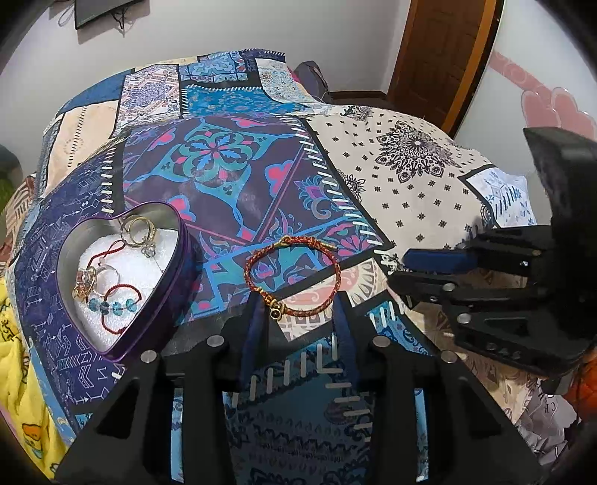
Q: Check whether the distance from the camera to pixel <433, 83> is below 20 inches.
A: No.
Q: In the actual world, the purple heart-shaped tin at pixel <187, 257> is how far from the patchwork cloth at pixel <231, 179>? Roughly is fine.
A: 3 inches or so.
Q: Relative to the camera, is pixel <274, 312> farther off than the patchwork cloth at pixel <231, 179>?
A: No.
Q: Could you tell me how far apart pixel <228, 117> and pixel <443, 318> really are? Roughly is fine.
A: approx 11 inches
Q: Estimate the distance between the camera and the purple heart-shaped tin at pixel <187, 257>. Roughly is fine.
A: Estimated at 5 inches.
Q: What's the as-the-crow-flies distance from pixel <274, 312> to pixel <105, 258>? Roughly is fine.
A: It comes to 5 inches.
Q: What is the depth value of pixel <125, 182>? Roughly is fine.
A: 6 inches or so.
